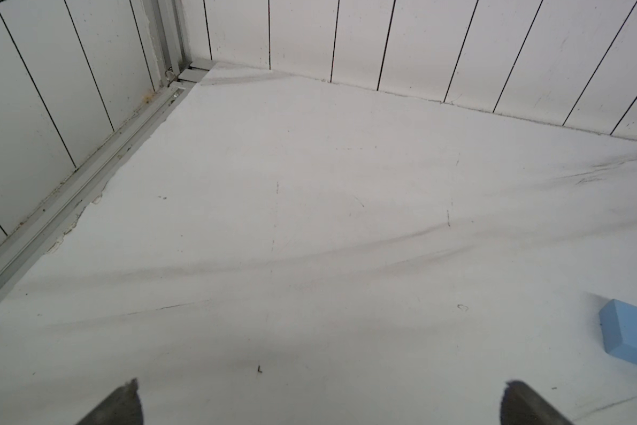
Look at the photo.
aluminium edge rail (x, y) = (3, 272)
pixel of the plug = no plug visible
